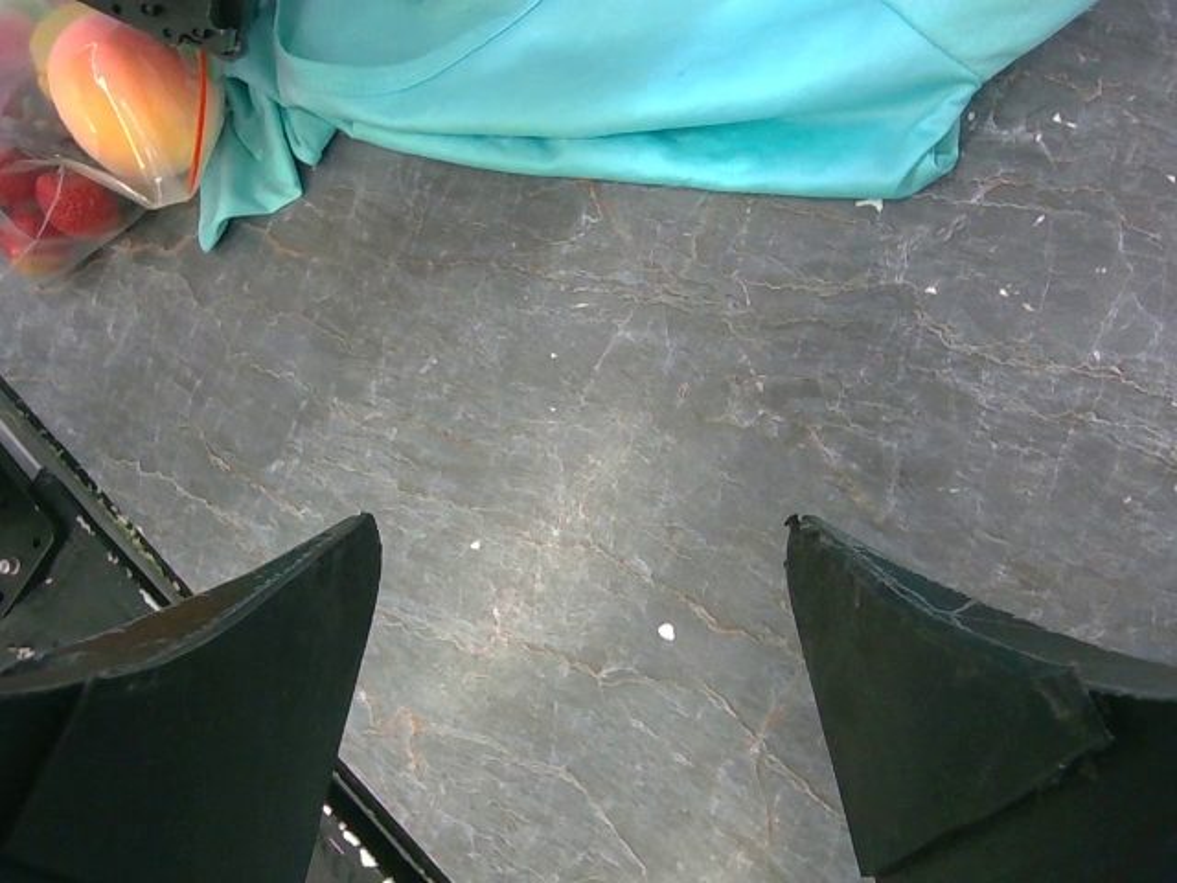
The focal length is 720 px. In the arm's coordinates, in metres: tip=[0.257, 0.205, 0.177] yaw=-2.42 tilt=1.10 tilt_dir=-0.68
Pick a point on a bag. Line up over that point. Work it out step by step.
Bag: at (83, 138)
Going straight down, the gripper lands at: (706, 552)
Gap right in the picture: about -0.291 m
Gap up in the picture: about 0.204 m
Picture right, in the arm's axes = (cos(yaw), sin(yaw)) = (cos(-2.42), sin(-2.42)) = (-0.751, -0.661)
Picture up, in the arm's axes = (-sin(yaw), cos(yaw)) = (0.661, -0.751)
Move = gap right * picture right + gap up * picture up = -0.291 * (-0.751, -0.661) + 0.204 * (0.661, -0.751) = (0.353, 0.039) m
New position = tip + move = (0.257, 0.205) + (0.353, 0.039) = (0.610, 0.244) m
Length of the move = sqrt(0.353^2 + 0.039^2) = 0.355 m
Lined up before the move (within 0.02 m)? 0.355 >= 0.02, so no
